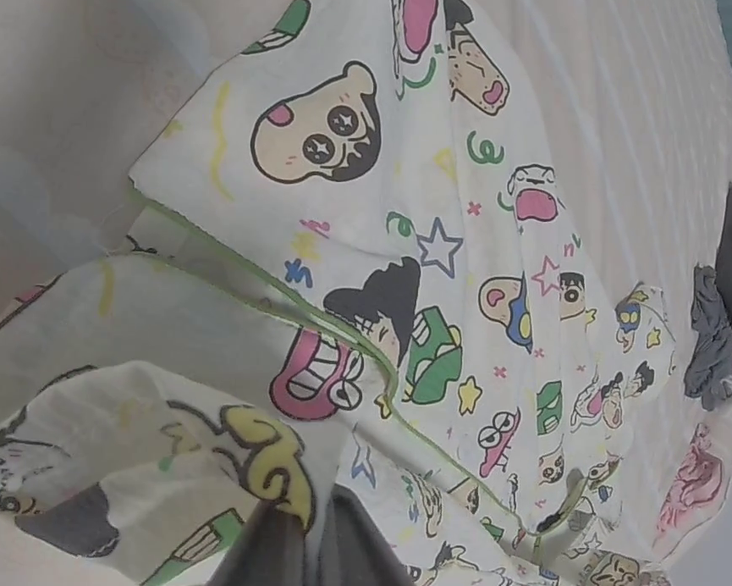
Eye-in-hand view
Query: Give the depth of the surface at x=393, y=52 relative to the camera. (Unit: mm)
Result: Looks like 158mm.
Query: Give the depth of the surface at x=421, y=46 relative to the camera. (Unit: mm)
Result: Looks like 175mm.
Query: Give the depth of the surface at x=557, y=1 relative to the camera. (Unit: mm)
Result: Looks like 279mm.
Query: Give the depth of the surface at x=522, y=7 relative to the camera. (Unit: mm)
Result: Looks like 251mm.
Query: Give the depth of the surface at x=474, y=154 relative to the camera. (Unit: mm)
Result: Looks like 217mm.
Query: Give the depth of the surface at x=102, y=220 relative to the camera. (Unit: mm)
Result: Looks like 123mm.
